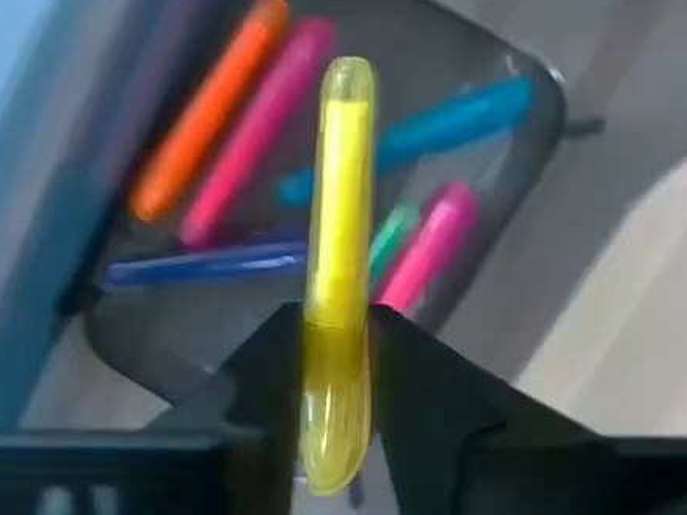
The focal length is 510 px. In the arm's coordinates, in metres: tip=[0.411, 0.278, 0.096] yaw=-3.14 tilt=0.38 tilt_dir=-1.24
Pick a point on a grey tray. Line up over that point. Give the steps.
Grey tray: at (165, 330)
Where the gripper would land: (344, 333)
Error right in the image ≈ -0.069 m
Error up in the image ≈ -0.012 m
Image right, in the arm's axes = (cos(yaw), sin(yaw)) = (cos(-3.14), sin(-3.14)) = (-1.000, -0.002)
Image up, in the arm's axes = (-sin(yaw), cos(yaw)) = (0.002, -1.000)
Move = error right · image right + error up · image up = -0.069 · (-1.000, -0.002) + (-0.012) · (0.002, -1.000) = (0.069, 0.012) m
Goal = tip + move = (0.411, 0.278) + (0.069, 0.012) = (0.480, 0.290) m
Length of the move = √(0.069² + 0.012²) = 0.070 m
Lined up already (within 0.02 m)? 0.070 ≥ 0.02, so no
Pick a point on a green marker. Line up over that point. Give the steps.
Green marker: at (403, 217)
Where the gripper would land: (344, 333)
Error right in the image ≈ 0.018 m
Error up in the image ≈ 0.028 m
Image right, in the arm's axes = (cos(yaw), sin(yaw)) = (cos(-3.14), sin(-3.14)) = (-1.000, -0.002)
Image up, in the arm's axes = (-sin(yaw), cos(yaw)) = (0.002, -1.000)
Move = error right · image right + error up · image up = 0.018 · (-1.000, -0.002) + 0.028 · (0.002, -1.000) = (-0.018, -0.028) m
Goal = tip + move = (0.411, 0.278) + (-0.018, -0.028) = (0.393, 0.250) m
Length of the move = √((-0.018)² + (-0.028)²) = 0.033 m
Lined up already (within 0.02 m)? 0.033 ≥ 0.02, so no
